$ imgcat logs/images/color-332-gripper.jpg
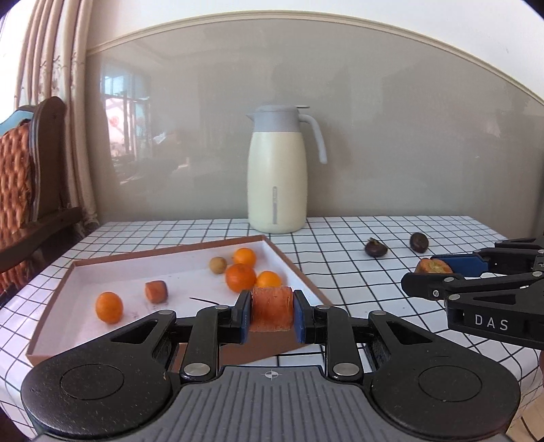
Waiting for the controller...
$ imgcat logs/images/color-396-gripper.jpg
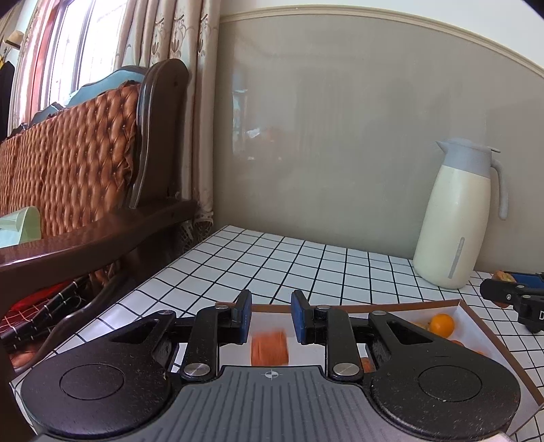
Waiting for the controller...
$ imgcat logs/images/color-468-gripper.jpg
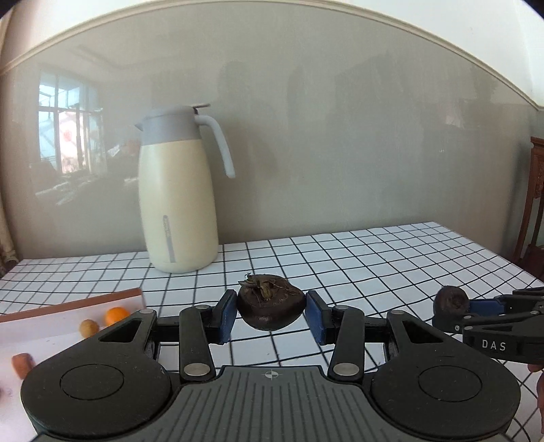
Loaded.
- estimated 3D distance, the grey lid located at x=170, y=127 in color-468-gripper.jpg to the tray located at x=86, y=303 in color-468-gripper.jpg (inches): 10.9
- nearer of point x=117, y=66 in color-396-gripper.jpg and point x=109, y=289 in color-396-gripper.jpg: point x=109, y=289 in color-396-gripper.jpg
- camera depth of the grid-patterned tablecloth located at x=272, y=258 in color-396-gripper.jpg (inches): 18.6
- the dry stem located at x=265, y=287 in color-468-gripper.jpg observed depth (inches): 5.5
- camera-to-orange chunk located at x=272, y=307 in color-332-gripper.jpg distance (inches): 5.1
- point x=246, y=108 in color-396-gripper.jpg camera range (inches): 21.6
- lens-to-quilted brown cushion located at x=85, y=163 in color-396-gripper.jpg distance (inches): 19.0
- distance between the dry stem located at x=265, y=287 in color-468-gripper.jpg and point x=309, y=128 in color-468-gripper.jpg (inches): 18.0
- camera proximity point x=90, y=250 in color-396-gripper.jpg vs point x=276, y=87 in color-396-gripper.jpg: point x=90, y=250 in color-396-gripper.jpg
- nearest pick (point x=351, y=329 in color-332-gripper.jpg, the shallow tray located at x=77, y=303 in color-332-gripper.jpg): point x=351, y=329 in color-332-gripper.jpg
